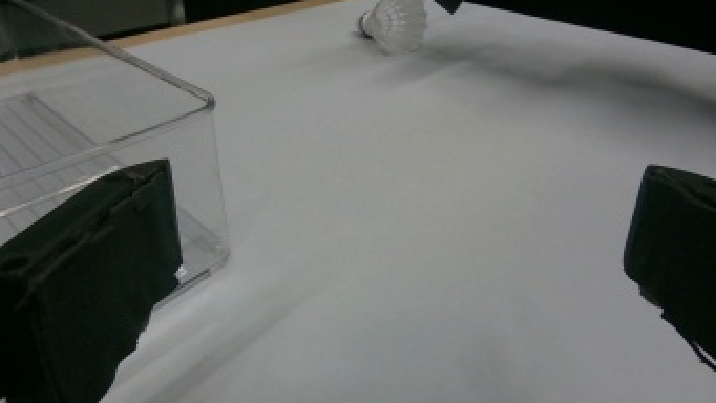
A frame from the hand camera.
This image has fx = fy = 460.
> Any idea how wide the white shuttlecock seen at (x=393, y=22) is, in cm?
I'd estimate 5.9 centimeters.
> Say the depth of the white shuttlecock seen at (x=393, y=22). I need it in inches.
Around 18.3 inches.
